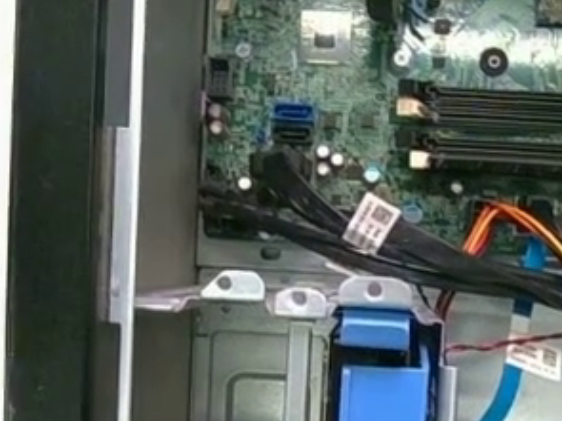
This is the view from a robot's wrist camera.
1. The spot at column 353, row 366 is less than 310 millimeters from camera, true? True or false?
true
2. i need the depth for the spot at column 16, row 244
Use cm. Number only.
17.4
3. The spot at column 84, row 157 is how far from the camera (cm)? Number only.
17.4
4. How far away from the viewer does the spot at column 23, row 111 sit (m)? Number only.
0.176
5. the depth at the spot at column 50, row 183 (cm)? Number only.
17.4
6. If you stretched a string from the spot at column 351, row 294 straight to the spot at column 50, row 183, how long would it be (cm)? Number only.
7.2
